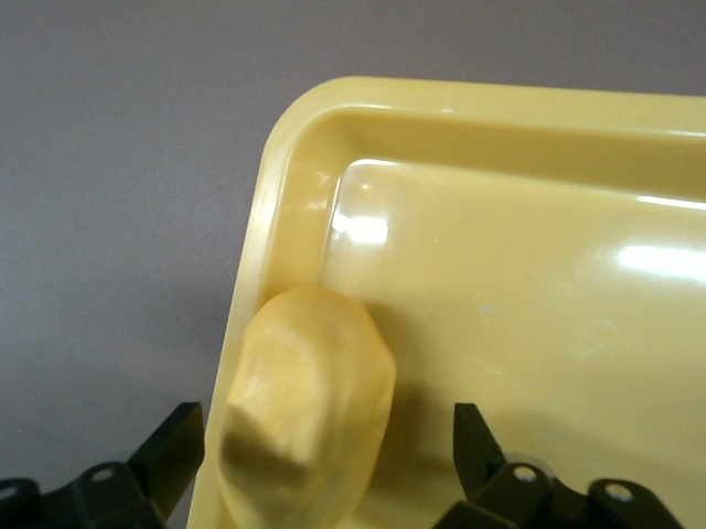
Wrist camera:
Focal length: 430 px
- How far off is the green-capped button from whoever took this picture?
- I can't answer that: there isn't a green-capped button in the photo.
